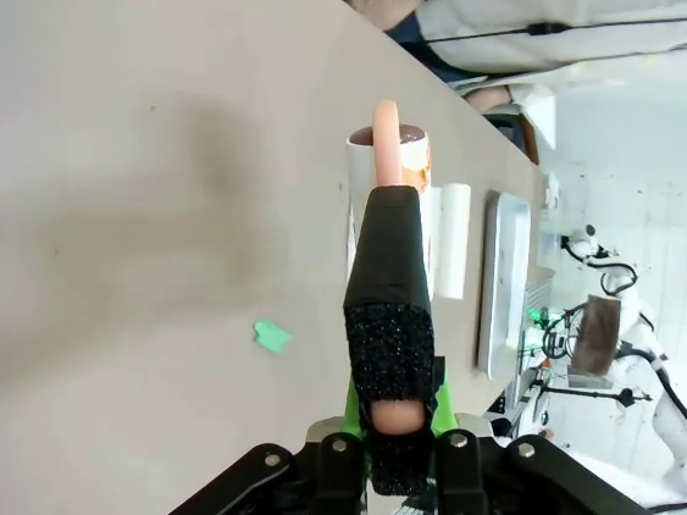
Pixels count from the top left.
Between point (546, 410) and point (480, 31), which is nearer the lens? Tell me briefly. Point (480, 31) sits closer.
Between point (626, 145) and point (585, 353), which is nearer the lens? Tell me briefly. Point (585, 353) sits closer.
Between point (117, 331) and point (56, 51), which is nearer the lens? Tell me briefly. Point (56, 51) sits closer.
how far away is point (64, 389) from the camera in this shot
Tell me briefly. I'd estimate 0.195m.
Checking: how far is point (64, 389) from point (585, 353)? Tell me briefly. Roughly 0.921m in a straight line.
